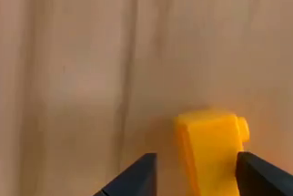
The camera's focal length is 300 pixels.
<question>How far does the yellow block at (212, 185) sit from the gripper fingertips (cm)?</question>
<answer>Approx. 0.7 centimeters.</answer>
